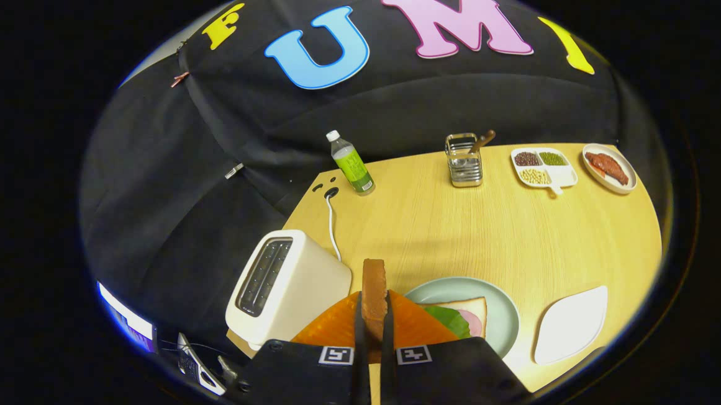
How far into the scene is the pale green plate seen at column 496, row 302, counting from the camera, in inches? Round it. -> 8
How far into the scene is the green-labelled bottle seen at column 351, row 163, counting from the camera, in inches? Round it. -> 20
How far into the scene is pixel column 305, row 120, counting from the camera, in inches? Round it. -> 27
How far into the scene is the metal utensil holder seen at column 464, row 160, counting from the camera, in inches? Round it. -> 16
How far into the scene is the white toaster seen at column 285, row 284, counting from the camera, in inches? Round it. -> 9
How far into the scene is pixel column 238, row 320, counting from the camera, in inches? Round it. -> 8
